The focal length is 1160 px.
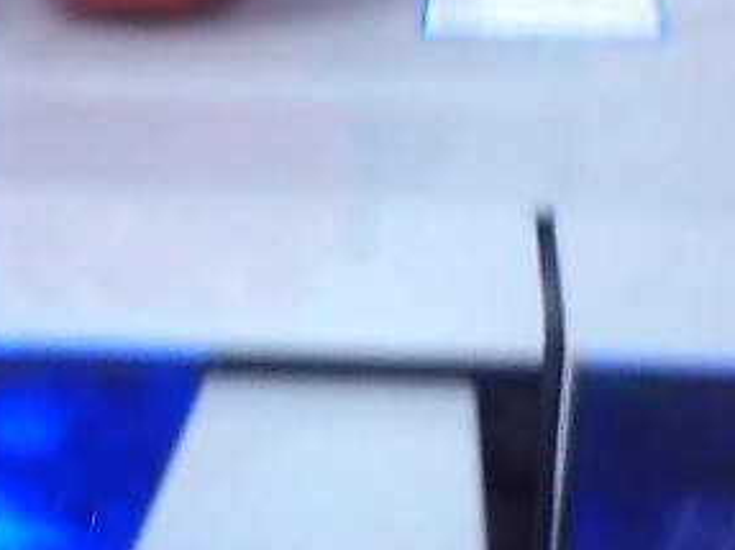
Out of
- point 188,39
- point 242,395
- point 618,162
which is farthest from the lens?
point 188,39

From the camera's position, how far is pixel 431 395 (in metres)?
0.132

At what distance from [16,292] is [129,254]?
0.047 feet

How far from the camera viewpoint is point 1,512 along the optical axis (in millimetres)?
151

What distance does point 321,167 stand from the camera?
0.538ft

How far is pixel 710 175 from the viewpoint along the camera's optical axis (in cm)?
16.1

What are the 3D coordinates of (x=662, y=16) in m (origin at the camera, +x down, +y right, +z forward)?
(-0.047, 0.053, 0.211)

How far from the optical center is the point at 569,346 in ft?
0.427

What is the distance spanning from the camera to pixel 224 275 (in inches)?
5.59

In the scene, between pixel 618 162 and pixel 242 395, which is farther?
pixel 618 162

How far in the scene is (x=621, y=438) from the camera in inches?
5.30

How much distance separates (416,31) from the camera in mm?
207

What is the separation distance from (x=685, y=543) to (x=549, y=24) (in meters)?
0.103

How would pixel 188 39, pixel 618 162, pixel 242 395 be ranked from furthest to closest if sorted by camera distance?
pixel 188 39
pixel 618 162
pixel 242 395

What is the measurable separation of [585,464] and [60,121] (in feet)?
0.311

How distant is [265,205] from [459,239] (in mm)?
27

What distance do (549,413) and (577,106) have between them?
63 millimetres

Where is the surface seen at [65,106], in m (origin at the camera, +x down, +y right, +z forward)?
(-0.026, -0.047, 0.182)

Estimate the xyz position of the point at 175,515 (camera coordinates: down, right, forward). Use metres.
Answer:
(0.024, -0.019, 0.117)

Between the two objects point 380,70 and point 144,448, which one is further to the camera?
point 380,70

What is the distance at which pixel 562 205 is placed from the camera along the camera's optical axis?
15.4 cm

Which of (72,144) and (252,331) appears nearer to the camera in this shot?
(252,331)
